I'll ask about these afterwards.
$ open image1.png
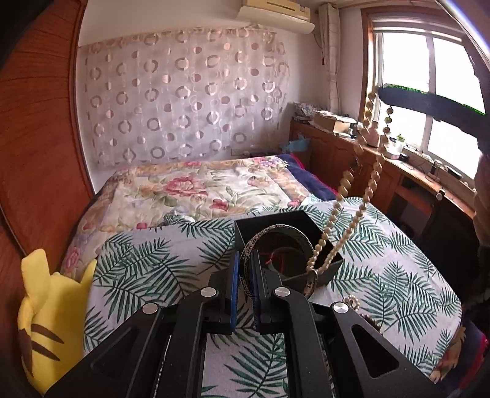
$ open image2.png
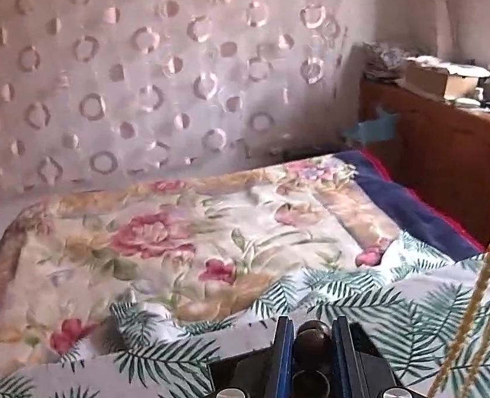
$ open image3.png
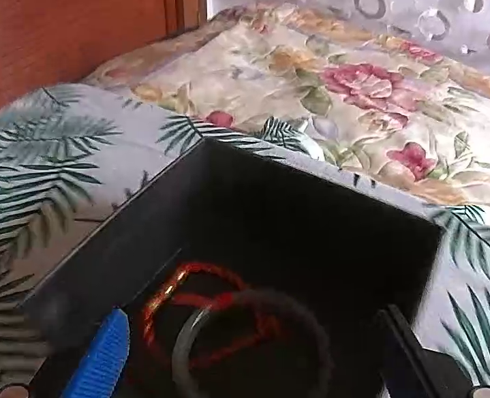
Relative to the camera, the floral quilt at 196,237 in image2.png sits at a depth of 1.05 metres.
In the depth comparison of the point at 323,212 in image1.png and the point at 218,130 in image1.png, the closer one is the point at 323,212 in image1.png.
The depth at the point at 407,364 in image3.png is 0.09 metres.
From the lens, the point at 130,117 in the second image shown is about 1.90 metres away.
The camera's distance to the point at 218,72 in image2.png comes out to 1.92 metres.
